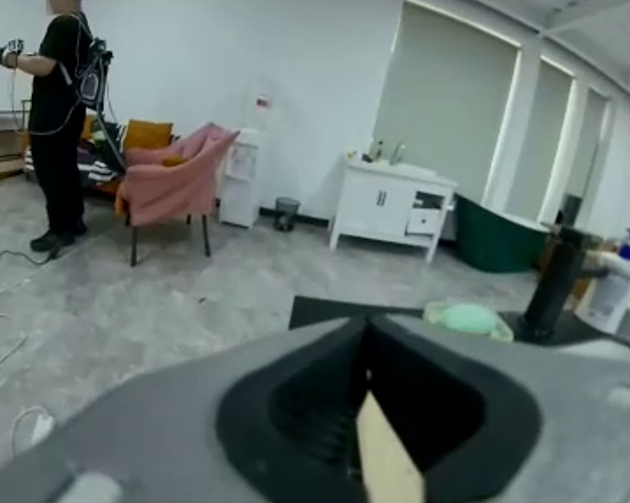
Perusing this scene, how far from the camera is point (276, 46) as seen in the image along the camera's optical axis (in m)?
1.898

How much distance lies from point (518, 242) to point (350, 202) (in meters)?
1.627

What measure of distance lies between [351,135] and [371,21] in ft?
3.608

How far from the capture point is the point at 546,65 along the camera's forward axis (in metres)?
1.799

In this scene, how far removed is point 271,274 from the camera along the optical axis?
1.718 metres

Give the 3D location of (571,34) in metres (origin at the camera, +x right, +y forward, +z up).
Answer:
(2.650, 1.355, 2.143)

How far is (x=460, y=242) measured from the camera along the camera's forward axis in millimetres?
2292

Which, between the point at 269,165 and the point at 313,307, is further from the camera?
the point at 269,165

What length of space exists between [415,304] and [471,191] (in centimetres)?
170.4

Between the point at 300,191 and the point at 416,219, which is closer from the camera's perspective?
the point at 416,219

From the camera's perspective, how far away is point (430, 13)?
170.6 centimetres

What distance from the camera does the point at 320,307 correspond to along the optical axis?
0.356 m

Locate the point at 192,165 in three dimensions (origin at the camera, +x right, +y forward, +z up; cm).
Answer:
(-71.7, 142.7, 46.3)

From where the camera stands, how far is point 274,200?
2499 mm

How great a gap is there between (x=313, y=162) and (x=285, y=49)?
1.064 m

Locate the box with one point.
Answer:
[392, 498]

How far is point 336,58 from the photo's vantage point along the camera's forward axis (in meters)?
1.933
